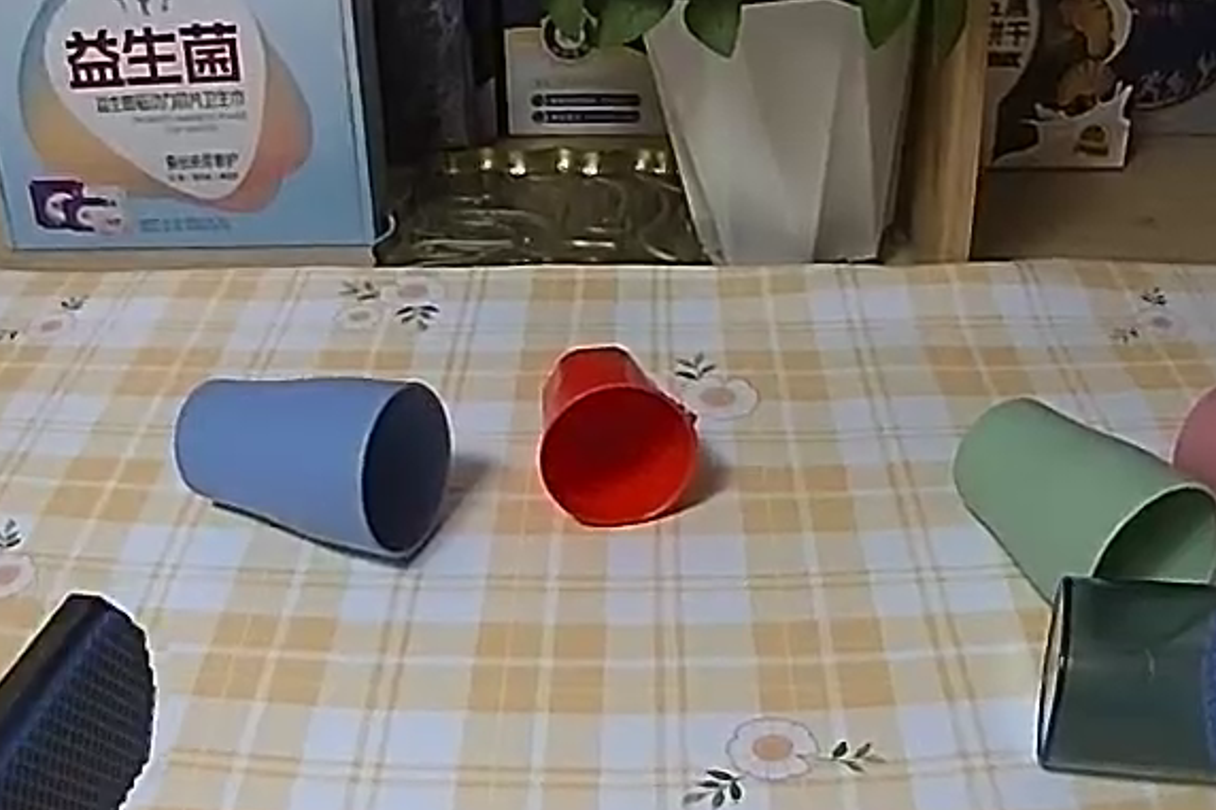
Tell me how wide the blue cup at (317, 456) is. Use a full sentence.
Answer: For the blue cup at (317, 456), the width is 6.5 cm.
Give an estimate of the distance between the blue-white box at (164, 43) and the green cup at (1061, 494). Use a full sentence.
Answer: The actual distance between the blue-white box at (164, 43) and the green cup at (1061, 494) is close to 60.9 cm.
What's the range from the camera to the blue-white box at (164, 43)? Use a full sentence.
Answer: The depth at the blue-white box at (164, 43) is 79.2 cm.
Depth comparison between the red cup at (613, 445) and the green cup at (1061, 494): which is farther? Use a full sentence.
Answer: Given the red cup at (613, 445) and the green cup at (1061, 494), the farther one from the lens is the red cup.
